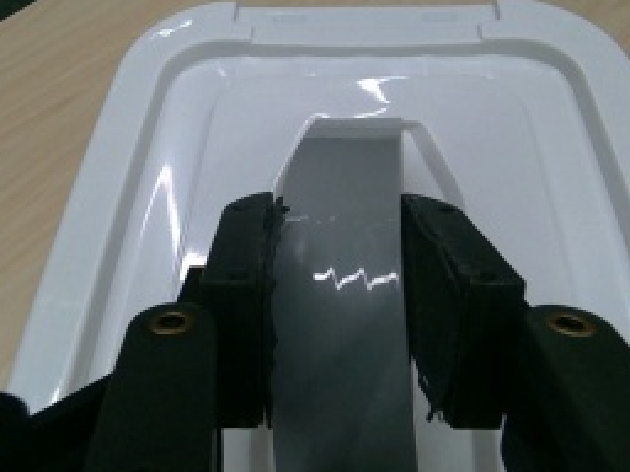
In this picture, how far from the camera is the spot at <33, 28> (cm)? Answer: About 38.6 cm from the camera.
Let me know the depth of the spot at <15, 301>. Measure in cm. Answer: Approximately 27.7 cm.
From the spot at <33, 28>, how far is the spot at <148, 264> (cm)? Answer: ~25.4 cm
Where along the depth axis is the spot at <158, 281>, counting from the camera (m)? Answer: Depth: 0.251 m.
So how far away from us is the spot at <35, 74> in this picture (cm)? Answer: Around 36.1 cm.
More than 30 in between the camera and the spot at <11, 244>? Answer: Nope.
